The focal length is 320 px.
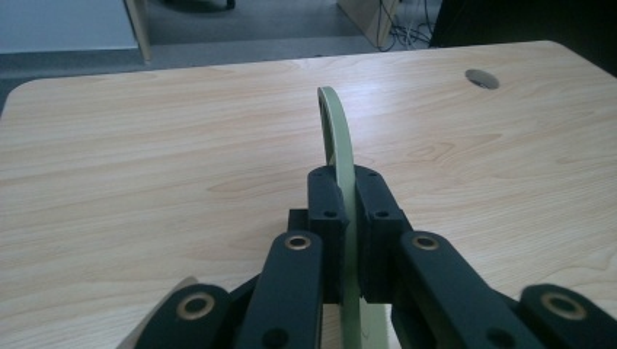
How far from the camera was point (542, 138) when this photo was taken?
36.7 cm

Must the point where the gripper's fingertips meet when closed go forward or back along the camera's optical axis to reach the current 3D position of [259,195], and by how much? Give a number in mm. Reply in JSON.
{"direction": "forward", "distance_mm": 151}

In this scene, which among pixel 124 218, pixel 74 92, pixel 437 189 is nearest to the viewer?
pixel 124 218

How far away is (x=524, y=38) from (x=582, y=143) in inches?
45.75

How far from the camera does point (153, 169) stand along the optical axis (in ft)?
0.876

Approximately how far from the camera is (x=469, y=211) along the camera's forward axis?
0.282 m

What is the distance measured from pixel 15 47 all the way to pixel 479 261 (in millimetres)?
1637

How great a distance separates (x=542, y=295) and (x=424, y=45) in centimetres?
189.7

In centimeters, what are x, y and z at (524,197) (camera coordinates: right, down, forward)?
(20.8, 2.2, 30.2)

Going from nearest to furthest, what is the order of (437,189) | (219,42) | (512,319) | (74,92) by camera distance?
(512,319) → (437,189) → (74,92) → (219,42)

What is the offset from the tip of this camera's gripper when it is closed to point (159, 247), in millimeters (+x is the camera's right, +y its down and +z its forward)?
(-116, 45, 111)

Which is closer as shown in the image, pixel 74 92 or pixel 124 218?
pixel 124 218

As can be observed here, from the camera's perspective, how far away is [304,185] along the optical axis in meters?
0.277

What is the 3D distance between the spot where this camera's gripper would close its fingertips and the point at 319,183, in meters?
0.019

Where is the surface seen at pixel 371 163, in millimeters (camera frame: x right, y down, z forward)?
(61, -11, 305)

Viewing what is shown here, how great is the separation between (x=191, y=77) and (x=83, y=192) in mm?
171

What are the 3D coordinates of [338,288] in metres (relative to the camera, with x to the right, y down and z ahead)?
(0.008, 0.029, 0.081)

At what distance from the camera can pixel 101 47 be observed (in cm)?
124.7

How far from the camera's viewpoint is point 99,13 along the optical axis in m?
1.163

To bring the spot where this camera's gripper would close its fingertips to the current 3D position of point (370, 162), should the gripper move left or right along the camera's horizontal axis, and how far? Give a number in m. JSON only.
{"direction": "right", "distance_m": 0.050}

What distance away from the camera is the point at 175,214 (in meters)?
0.242

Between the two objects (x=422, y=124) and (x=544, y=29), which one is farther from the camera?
(x=544, y=29)

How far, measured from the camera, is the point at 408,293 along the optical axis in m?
0.071

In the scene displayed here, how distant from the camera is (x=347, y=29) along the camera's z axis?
5.758 ft

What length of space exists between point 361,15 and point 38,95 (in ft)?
5.667

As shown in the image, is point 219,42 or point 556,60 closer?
point 556,60

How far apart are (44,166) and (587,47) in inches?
56.02
